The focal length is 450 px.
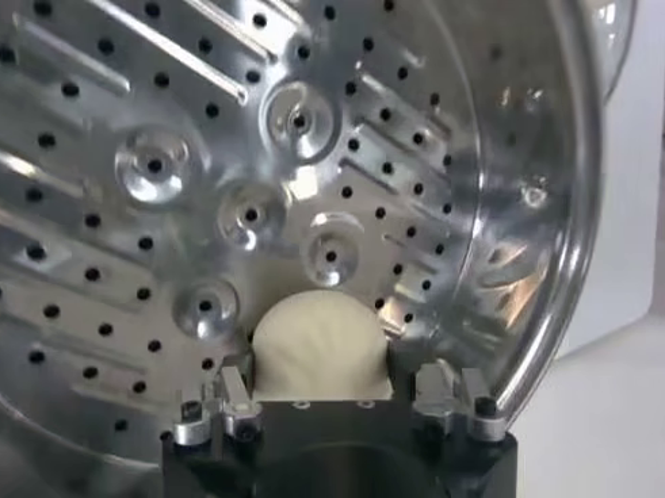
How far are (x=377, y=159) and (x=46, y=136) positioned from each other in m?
0.158

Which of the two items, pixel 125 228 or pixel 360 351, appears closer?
pixel 125 228

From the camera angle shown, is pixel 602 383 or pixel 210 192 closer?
pixel 210 192

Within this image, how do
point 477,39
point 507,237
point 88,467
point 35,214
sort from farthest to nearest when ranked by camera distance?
point 507,237, point 477,39, point 88,467, point 35,214

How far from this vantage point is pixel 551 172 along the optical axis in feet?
0.745

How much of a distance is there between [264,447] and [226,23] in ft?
0.577

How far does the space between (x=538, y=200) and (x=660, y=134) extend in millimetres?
450

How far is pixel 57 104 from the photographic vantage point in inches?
6.93

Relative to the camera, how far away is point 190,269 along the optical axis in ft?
0.710

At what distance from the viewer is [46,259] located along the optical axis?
0.613 feet

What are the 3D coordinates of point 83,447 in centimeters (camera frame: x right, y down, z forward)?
(-12.2, 9.7, 20.8)

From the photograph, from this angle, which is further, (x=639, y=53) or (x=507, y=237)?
(x=639, y=53)

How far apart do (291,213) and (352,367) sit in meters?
0.084

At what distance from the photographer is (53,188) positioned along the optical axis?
0.182m

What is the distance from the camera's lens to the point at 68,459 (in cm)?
19.8

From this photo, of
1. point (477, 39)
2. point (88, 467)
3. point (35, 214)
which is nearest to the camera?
point (35, 214)

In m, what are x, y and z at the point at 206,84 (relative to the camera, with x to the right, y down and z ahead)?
(-0.057, -0.075, 0.200)

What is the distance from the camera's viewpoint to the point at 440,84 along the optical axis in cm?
25.0

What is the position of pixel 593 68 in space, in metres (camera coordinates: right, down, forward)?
(0.106, -0.073, 0.189)

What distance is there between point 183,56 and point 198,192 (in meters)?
0.060

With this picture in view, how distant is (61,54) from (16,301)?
106 mm

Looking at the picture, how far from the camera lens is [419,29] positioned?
0.767 feet

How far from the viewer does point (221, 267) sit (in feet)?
0.730
